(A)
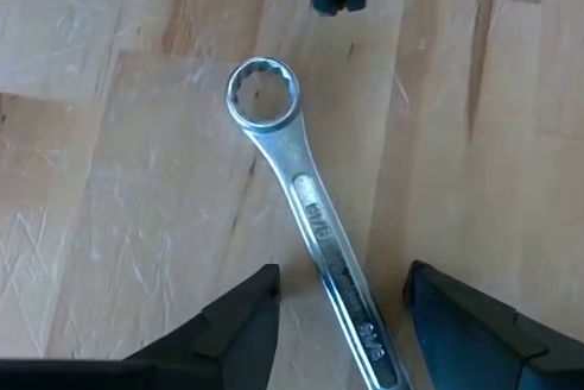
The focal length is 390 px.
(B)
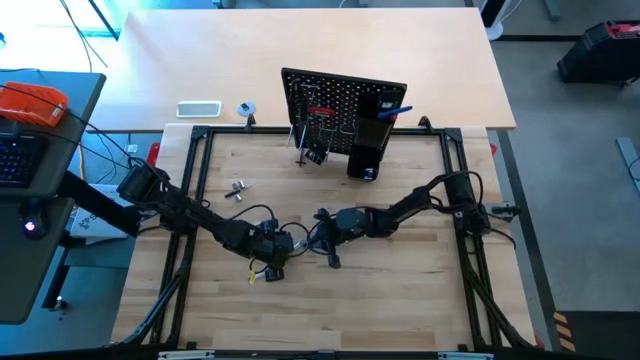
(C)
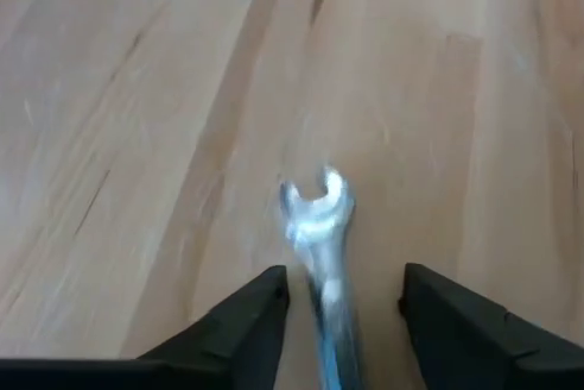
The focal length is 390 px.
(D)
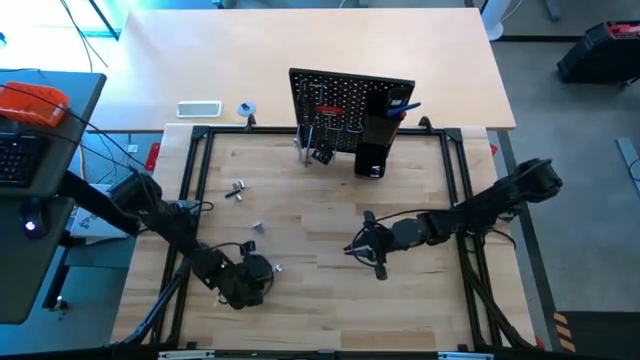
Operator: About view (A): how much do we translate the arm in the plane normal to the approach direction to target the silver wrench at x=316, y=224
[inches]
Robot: It needs 0.4 inches left and 0.6 inches up.
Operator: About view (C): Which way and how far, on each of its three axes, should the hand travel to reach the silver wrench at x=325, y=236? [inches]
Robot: You'd move 0.3 inches left, 0.7 inches up and 0.4 inches back.
